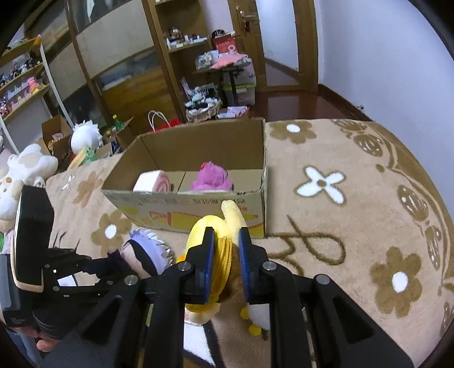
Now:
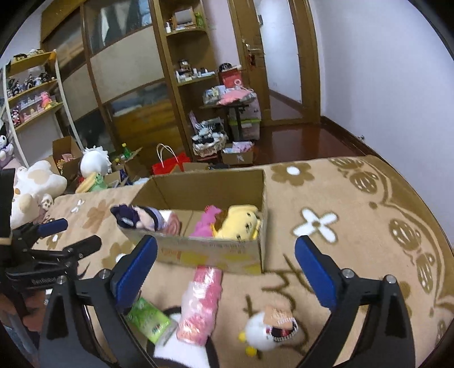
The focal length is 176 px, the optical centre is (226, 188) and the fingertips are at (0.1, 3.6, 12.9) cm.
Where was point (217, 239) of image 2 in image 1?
[211, 192]
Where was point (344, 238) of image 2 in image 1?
[352, 200]
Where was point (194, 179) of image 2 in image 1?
[185, 133]
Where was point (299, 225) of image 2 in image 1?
[303, 184]
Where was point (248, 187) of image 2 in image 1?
[246, 140]
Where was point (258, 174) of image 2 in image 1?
[257, 123]
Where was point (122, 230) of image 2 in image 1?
[108, 196]
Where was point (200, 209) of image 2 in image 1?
[193, 169]
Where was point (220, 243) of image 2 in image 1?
[216, 196]
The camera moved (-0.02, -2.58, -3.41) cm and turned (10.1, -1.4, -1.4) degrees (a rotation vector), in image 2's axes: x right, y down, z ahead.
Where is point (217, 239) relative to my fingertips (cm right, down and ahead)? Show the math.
Same point in image 1: (211, 192)
Lens distortion: too large to triangulate
Estimated depth ≈ 20.1 cm
Right of the camera ≈ -1.0 cm
Down from the camera ≈ 6.1 cm
From the fingertips = (right, down, depth) − fingertips = (-1.0, 6.1, 20.1) − (0.1, 3.6, 12.9) = (-1.1, 2.5, 7.2) cm
Between the fingers? no
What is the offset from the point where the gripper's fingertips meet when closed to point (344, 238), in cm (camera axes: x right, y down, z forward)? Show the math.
Same point in image 1: (352, 200)
Lens distortion: significant, but it mostly cancels in the depth
Without the rotation = (352, 200) rotated by (-10.1, 1.4, 1.4) degrees = (362, 236)
Parallax in x = 362 − 344 = 18 px
Pixels from centre = 362 − 226 = 136 px
Depth = (focal length × move right − pixels from centre × move ahead) / parallax = (176 × (-0.02) − 136 × (-3.41)) / 18 = (-3.52 − (-463.76)) / 18 = 460.24 / 18 = 25.6 cm
Right of the camera ≈ 21.4 cm
Down from the camera ≈ 9.1 cm
From the fingertips = (right, down, depth) − fingertips = (21.4, 9.1, 25.6) − (0.1, 3.6, 12.9) = (21.3, 5.5, 12.7) cm
Between the fingers? no
